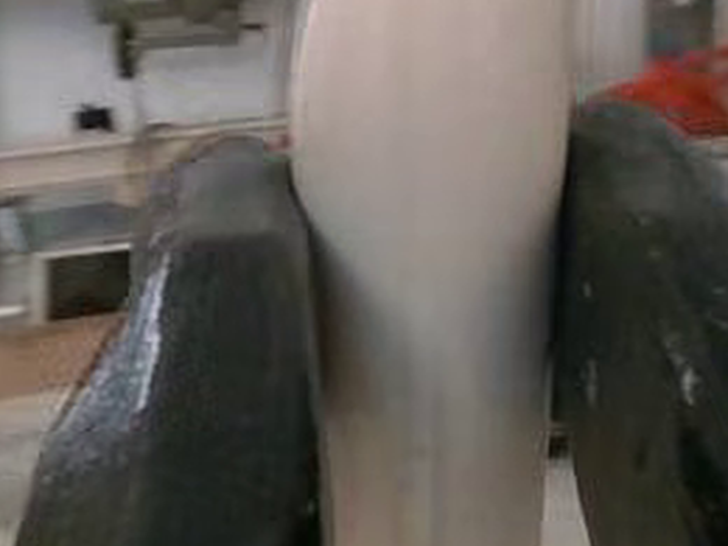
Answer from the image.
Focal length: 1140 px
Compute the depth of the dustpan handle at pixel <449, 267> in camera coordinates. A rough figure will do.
About 8 centimeters
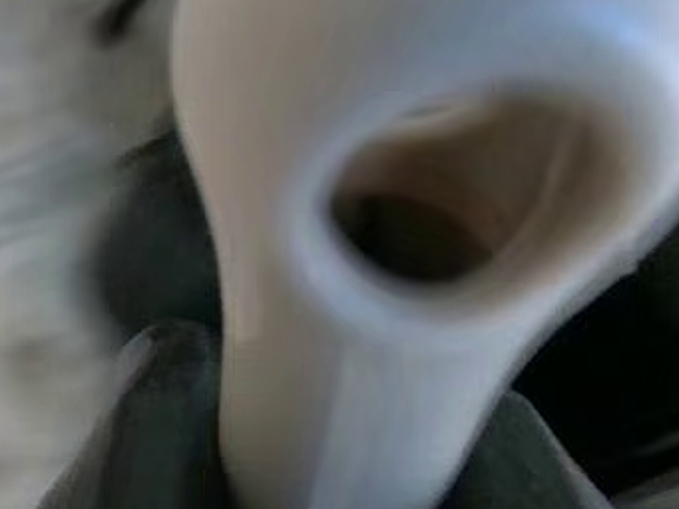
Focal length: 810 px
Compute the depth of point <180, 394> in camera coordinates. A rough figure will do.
About 7 centimeters
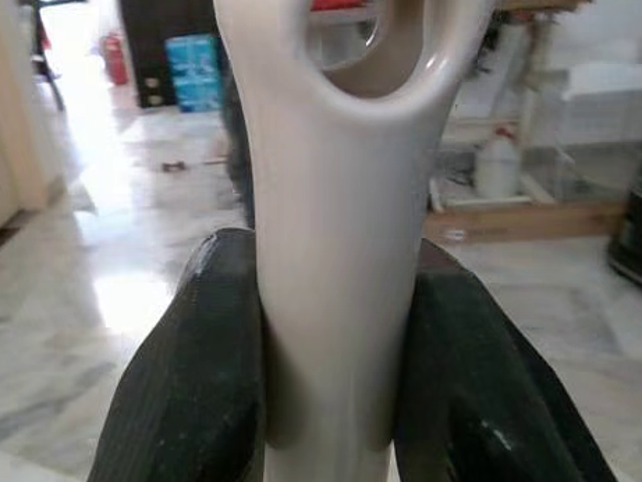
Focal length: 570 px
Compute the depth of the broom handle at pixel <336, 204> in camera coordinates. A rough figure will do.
About 6 centimeters
